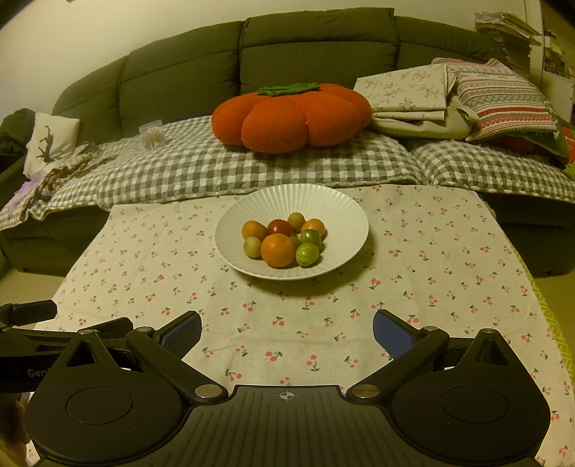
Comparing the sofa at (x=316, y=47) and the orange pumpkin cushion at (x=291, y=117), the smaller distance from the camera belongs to the orange pumpkin cushion.
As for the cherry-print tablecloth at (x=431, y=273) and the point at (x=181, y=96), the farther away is the point at (x=181, y=96).
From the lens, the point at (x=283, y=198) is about 17.1 inches away.
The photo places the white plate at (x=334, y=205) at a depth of 16.0 inches.
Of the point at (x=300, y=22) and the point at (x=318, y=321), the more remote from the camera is the point at (x=300, y=22).
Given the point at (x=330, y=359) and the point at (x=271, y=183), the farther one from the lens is the point at (x=271, y=183).
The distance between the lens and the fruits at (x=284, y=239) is 12.5 inches.
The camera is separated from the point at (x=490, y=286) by 11.1 inches.
